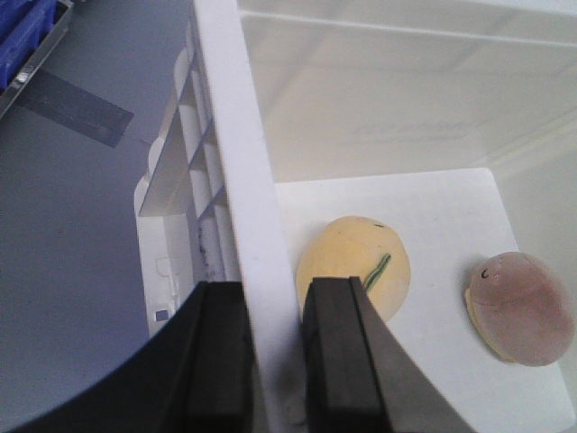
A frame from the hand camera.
Looking through the camera, the spot at 455,324 is about 15 inches away.
Checking the spot at 563,253 against the spot at 175,376, the farther from the camera turns out to be the spot at 563,253.
From the lens, the spot at 279,297 is about 4 inches away.
